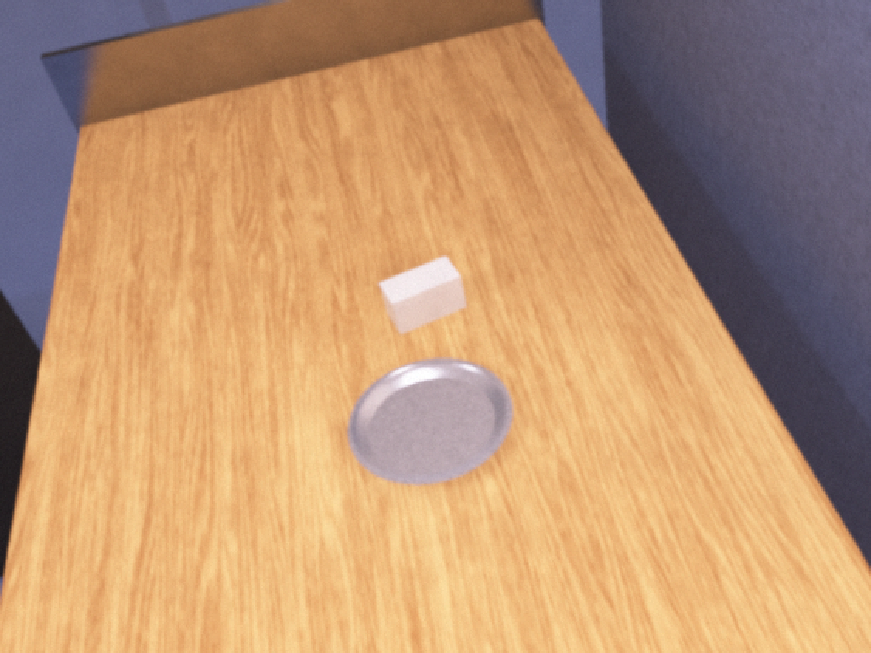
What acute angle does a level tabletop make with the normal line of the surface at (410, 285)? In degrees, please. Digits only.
89
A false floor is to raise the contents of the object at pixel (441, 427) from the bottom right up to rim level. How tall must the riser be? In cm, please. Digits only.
1.1
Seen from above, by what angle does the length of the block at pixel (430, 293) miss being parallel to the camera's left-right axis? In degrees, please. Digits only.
23
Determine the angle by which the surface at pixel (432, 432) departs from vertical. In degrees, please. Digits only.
90
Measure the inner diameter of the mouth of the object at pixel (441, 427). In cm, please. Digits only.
18.9
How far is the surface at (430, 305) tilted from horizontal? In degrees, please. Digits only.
90
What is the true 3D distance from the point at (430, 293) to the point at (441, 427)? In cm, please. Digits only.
20.1
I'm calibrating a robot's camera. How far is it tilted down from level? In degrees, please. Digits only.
42
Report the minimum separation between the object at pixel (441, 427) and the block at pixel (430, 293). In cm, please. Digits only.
7.4
